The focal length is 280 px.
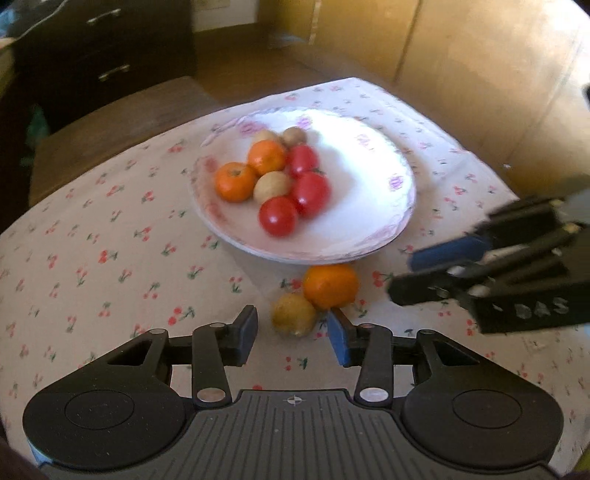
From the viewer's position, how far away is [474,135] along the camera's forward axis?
590 millimetres

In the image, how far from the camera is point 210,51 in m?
0.999

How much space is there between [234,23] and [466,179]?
1.316 metres

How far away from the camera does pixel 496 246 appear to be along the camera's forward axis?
13.9cm

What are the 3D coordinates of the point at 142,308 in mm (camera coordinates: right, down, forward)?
(-106, 40, 168)

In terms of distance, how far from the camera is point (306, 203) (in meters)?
0.198

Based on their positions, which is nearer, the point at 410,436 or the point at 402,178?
the point at 410,436

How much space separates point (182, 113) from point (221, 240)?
0.211m

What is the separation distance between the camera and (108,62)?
525 millimetres

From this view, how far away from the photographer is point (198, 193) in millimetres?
191

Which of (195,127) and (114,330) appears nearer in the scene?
(114,330)

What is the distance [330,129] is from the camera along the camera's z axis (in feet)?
0.841

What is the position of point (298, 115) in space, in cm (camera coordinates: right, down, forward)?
(0.4, -13.7, 25.7)

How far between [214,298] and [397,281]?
0.117m

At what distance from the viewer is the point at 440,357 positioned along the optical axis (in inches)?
3.11

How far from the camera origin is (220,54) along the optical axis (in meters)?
1.002

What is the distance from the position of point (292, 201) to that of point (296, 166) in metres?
0.035

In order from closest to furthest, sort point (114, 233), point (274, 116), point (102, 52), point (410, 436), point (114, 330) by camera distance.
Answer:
point (410, 436), point (114, 330), point (114, 233), point (274, 116), point (102, 52)

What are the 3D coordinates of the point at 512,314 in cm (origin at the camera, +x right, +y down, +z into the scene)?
(7.6, 2.2, 7.2)

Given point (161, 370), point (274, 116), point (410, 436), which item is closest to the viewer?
point (410, 436)

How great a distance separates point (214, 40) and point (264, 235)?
1.276 meters

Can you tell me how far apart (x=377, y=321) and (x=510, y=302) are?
0.114 meters

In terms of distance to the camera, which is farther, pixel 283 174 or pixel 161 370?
pixel 283 174
